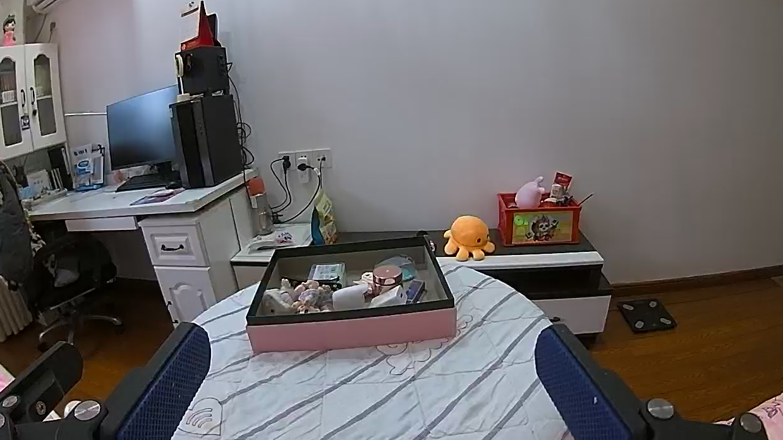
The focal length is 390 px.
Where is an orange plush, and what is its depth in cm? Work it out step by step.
Pixel: (466, 236)
Endpoints: (468, 215), (470, 255)
Size in the image = √((470 - 468)² + (255 - 215)²) = 40 px
True size ≈ 15.0 cm
Distance = focal length · true size / size in the image = 390 · 15.0 / 40 = 146.2 cm
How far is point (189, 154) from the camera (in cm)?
145.9
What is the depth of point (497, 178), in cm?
163.2
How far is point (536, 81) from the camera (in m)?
1.474
